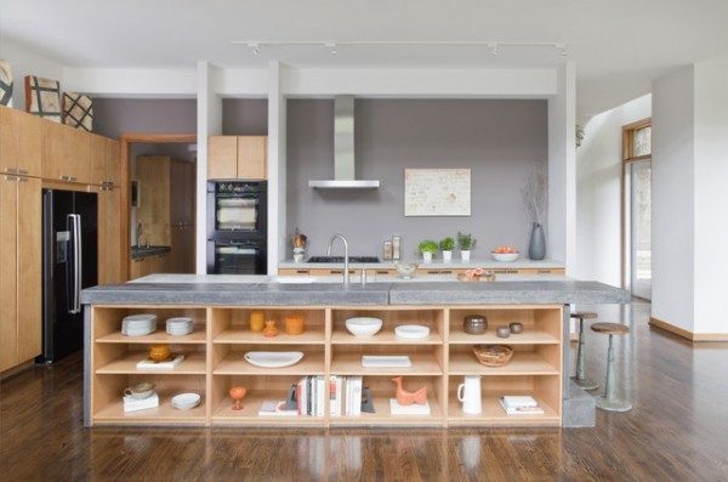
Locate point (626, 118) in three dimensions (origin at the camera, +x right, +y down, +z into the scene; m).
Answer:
(4.22, -1.97, 8.41)

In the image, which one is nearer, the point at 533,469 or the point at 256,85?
the point at 533,469

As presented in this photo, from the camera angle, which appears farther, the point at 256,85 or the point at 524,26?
the point at 256,85

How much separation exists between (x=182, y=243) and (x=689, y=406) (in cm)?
691

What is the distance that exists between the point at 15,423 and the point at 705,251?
20.6 ft

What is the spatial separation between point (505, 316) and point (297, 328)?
1385 millimetres

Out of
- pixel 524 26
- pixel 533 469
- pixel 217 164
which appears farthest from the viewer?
pixel 217 164

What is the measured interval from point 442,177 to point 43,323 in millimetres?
4304

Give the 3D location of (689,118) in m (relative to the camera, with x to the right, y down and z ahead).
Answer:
(3.47, -1.31, 5.58)

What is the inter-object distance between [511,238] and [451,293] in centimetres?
323

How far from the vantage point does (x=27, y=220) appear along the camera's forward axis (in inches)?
173

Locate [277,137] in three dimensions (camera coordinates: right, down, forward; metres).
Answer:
(-0.92, -1.09, 5.53)

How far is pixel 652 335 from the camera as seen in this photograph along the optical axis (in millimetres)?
5766

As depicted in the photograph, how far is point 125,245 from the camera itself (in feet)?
19.3

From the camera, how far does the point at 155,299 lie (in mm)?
3176

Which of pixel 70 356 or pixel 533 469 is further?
pixel 70 356

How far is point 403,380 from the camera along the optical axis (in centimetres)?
355

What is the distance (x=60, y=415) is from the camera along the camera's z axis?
3465 millimetres

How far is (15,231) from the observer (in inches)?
168

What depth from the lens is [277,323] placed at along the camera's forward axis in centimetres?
347

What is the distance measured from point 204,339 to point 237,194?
2596 mm

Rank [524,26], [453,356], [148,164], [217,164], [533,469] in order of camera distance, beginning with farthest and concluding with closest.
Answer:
[148,164], [217,164], [524,26], [453,356], [533,469]

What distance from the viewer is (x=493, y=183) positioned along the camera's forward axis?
616 centimetres
